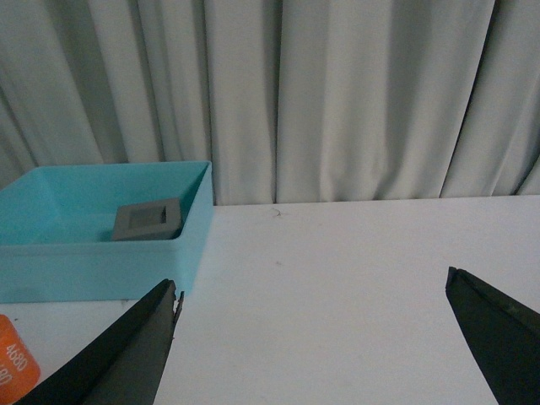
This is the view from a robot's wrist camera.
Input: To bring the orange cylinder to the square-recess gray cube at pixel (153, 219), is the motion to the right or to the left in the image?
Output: right
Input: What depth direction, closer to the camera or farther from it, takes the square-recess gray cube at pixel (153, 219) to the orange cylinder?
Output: closer
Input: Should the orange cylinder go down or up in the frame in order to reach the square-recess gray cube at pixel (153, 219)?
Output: up
